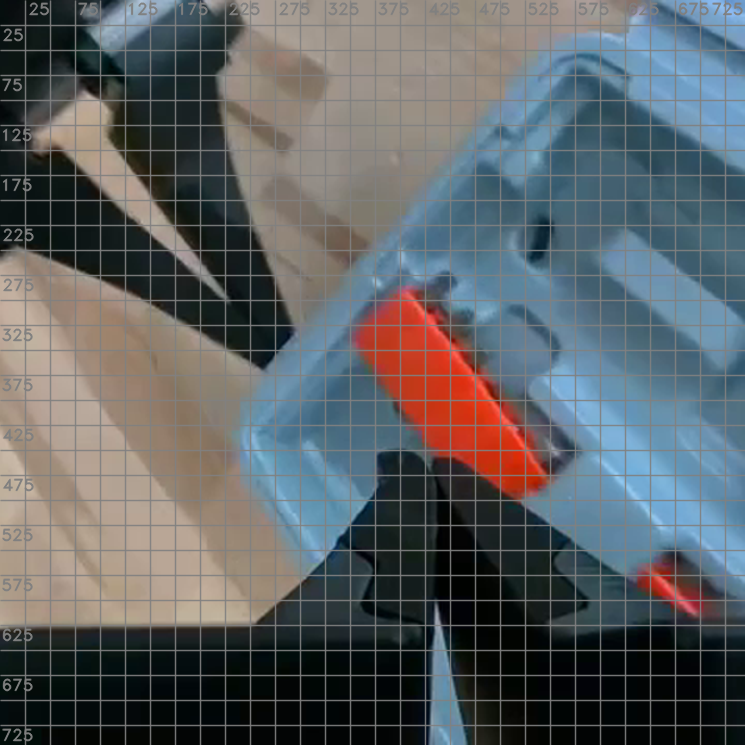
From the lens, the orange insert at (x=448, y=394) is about 5.6 inches away.
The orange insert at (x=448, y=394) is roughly 0.7 inches across.
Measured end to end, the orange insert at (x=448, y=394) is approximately 2.0 inches.
